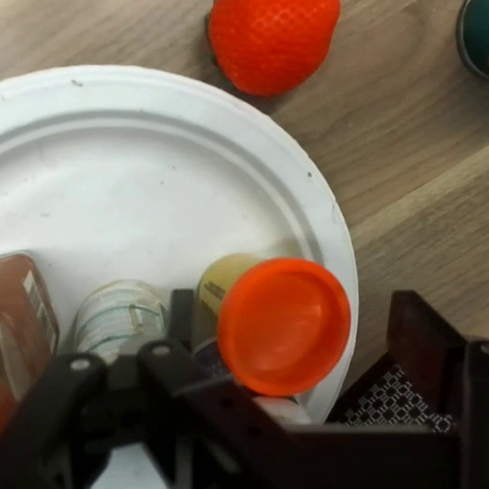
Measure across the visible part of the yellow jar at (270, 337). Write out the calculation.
Real size ≈ 4.7 cm
Edge pixels: (264, 395), (279, 257)
Size in the image = √((279 − 264)² + (395 − 257)²) = 139 px
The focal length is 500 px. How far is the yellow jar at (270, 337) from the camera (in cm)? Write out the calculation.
Depth = focal length × real size / size in the image = 500 × 4.7 / 139 = 16.9 cm
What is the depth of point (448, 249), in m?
0.251
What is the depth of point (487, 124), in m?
0.237
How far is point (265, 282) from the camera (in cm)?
16.4
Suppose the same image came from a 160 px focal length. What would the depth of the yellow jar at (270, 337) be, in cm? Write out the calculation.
Depth = focal length × real size / size in the image = 160 × 4.7 / 139 = 5.4 cm
